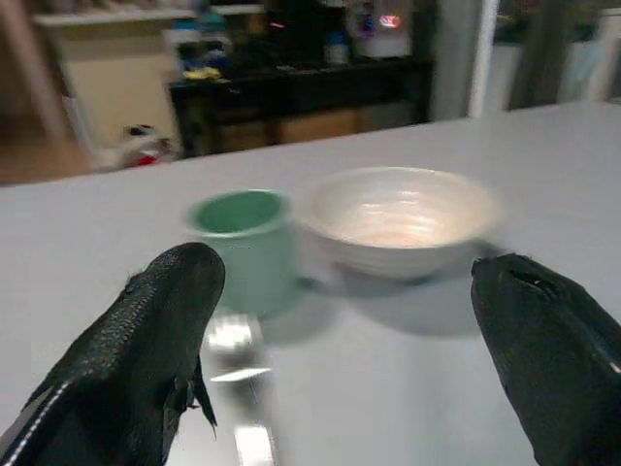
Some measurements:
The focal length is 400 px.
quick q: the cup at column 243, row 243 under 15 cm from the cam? No
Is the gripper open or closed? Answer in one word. Open
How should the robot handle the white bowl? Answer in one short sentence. Grip it gently by the rim and keep it level.
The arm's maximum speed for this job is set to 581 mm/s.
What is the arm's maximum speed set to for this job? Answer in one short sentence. The maximum arm speed is set to 581 mm/s.
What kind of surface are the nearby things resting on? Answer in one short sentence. They are resting on a smooth, light-coloured tabletop.
